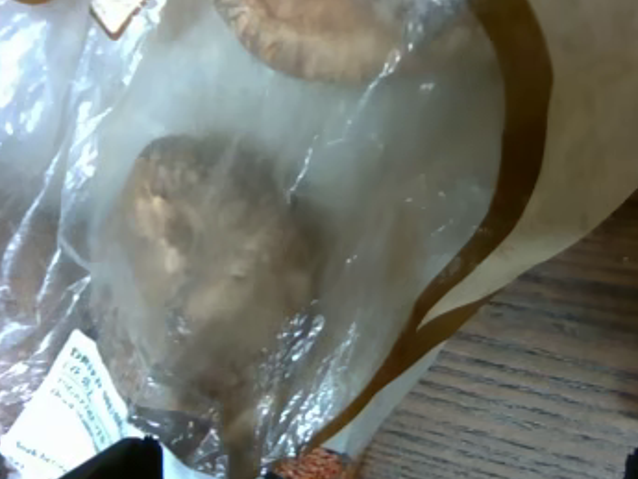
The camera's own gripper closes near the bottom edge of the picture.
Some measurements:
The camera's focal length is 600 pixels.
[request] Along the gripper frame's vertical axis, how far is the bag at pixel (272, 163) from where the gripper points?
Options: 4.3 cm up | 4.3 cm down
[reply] 4.3 cm up
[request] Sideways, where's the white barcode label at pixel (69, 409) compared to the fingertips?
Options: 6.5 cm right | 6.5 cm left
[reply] 6.5 cm left
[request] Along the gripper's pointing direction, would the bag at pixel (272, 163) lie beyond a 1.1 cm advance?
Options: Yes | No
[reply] Yes
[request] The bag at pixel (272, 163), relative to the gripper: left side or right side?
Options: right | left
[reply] left
